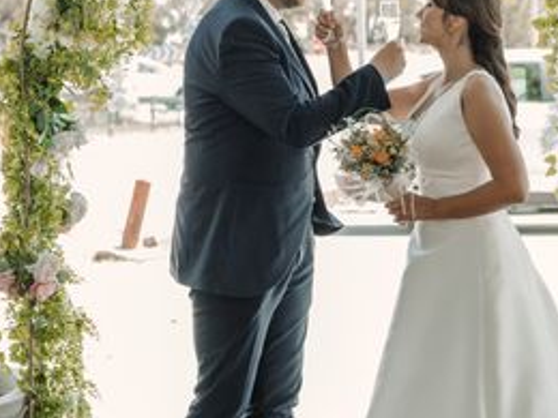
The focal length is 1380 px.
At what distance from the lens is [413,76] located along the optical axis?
1311cm

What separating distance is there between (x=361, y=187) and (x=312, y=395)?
3.69m

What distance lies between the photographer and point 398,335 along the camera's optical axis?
4446 millimetres

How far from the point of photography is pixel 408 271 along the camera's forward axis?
4.49 meters

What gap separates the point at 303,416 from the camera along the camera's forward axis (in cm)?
734

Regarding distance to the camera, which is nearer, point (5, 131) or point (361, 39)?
point (5, 131)

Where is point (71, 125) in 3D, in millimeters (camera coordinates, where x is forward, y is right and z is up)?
(5028, -748, 303)

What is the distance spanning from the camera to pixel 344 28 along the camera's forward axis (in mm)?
4612

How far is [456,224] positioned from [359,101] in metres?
0.55

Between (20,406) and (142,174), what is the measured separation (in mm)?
18289

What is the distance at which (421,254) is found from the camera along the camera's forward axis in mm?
4469

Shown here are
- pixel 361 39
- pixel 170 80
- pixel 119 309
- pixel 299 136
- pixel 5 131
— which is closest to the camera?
pixel 299 136

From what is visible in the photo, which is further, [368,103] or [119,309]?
[119,309]

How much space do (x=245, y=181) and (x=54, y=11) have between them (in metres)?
1.07

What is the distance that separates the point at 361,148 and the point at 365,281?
7.64m

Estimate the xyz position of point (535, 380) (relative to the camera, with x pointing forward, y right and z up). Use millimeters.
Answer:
(4368, 815, -545)

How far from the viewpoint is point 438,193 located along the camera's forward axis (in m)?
4.51

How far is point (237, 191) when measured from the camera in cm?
441

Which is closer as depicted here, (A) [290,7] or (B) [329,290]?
(A) [290,7]

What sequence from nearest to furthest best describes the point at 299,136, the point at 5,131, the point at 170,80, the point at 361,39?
the point at 299,136 → the point at 5,131 → the point at 361,39 → the point at 170,80

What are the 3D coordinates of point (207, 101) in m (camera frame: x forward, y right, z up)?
(4.45, -0.23, 0.35)

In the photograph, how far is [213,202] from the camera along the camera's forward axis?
4432mm

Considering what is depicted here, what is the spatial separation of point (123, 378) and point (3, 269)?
11.8ft
